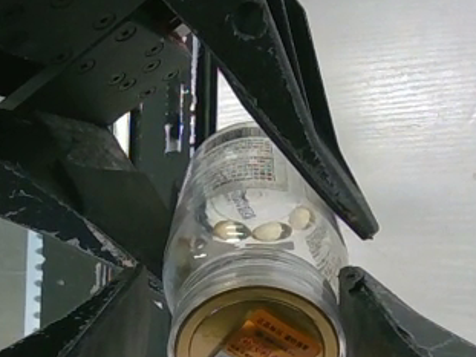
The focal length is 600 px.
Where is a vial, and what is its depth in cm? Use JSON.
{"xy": [256, 250], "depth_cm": 13.4}
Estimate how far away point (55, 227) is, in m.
0.156
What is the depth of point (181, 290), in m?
0.137
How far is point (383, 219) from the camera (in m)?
0.328
